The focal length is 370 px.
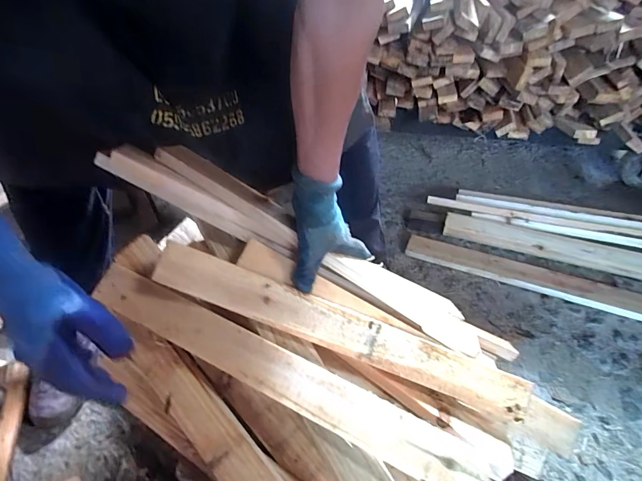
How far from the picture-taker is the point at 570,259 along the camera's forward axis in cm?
75.5

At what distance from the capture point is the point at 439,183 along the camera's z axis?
3.152ft

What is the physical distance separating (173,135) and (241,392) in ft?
1.14

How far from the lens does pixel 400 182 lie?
99.0 centimetres

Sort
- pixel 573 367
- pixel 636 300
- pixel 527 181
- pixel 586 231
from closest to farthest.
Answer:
pixel 573 367, pixel 636 300, pixel 586 231, pixel 527 181

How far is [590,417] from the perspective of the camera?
0.54 metres

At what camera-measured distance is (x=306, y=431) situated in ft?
1.46

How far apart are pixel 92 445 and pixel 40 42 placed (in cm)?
52.6

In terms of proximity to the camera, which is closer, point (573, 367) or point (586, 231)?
point (573, 367)

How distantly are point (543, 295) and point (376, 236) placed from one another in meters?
0.35

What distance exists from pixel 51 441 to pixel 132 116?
48.1cm

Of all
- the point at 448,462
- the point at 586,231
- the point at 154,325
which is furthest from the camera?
the point at 586,231

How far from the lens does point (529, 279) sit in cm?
72.8

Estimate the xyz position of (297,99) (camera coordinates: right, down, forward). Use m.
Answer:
(-0.023, -0.140, 0.362)

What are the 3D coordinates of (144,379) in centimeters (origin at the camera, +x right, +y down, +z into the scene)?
(-22.3, 17.6, 46.3)

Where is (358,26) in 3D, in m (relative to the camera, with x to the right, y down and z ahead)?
(0.029, -0.168, 0.287)

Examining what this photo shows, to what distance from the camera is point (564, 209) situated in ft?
2.67

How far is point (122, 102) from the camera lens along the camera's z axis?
0.45 meters

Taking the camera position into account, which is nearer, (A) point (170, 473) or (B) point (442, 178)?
(A) point (170, 473)

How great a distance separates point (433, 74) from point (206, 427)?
738mm

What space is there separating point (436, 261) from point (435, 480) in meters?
0.45

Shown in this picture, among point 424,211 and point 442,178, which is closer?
point 424,211

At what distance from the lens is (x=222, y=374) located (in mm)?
465
